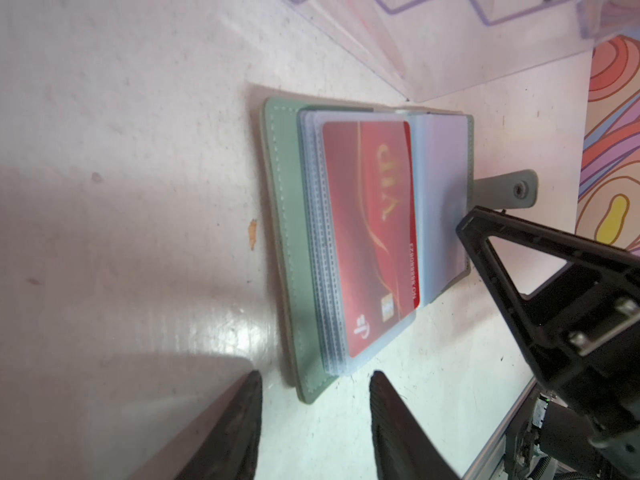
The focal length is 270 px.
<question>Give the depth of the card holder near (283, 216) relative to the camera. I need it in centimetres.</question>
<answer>9.4</answer>
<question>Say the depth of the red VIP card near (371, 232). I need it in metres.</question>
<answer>0.117</answer>
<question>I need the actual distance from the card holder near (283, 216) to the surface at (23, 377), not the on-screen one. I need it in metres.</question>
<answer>0.074</answer>
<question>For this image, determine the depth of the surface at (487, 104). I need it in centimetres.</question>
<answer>20.7</answer>
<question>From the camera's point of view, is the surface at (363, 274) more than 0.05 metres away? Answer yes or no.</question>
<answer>Yes</answer>
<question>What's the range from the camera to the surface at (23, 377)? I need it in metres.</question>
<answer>0.060</answer>
